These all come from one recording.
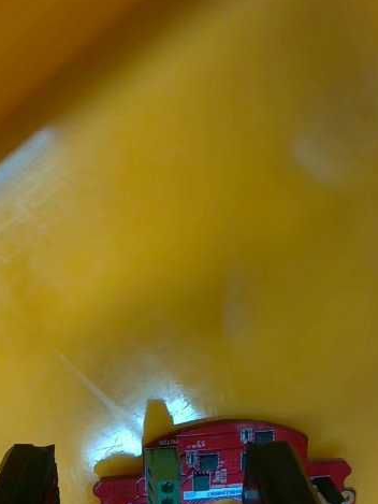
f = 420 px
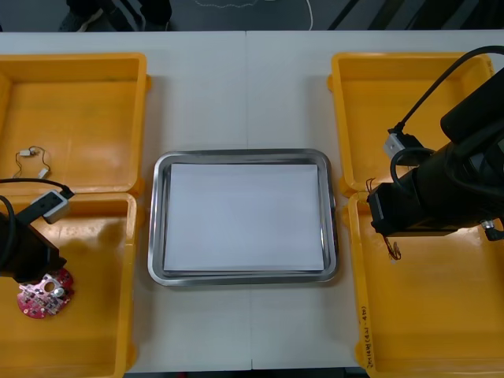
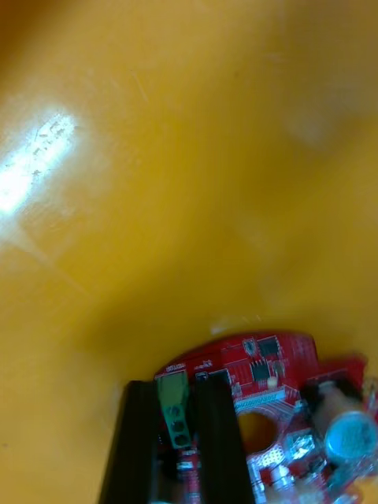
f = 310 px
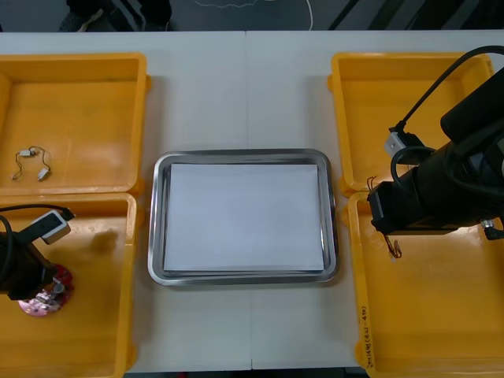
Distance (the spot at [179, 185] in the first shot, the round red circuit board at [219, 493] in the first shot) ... 0.10 m
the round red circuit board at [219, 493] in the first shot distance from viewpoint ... 0.14 m
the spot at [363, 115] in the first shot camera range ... 0.11 m
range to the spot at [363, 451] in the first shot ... 0.15 m
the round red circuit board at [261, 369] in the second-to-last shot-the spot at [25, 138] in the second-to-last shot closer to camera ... the spot at [25, 138] in the second-to-last shot
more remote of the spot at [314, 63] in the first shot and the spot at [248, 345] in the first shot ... the spot at [248, 345] in the first shot
